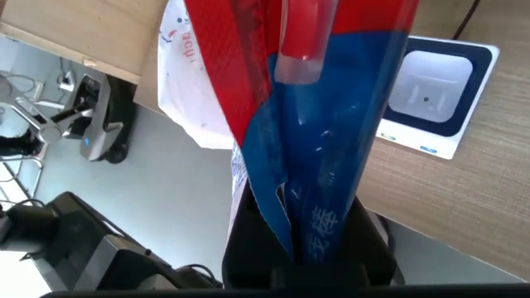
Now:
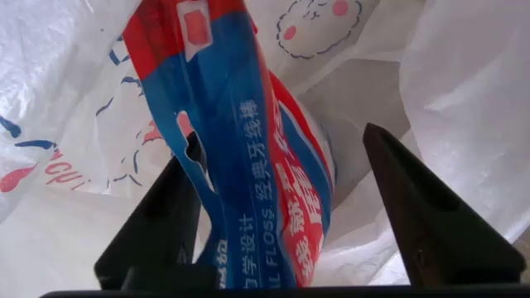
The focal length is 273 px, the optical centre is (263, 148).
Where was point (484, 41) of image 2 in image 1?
out of view
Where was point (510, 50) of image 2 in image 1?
out of view
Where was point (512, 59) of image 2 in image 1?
out of view
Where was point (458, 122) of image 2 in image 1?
out of view
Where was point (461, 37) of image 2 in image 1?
out of view
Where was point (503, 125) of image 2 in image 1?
out of view
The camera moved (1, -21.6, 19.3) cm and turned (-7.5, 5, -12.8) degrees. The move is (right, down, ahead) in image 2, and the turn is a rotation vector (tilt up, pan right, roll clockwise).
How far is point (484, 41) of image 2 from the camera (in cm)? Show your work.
Same point in image 1: out of view, so can't triangulate
Depth ≈ 10.4 cm
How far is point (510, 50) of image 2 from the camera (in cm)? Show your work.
Same point in image 1: out of view, so can't triangulate
Depth ≈ 9.5 cm
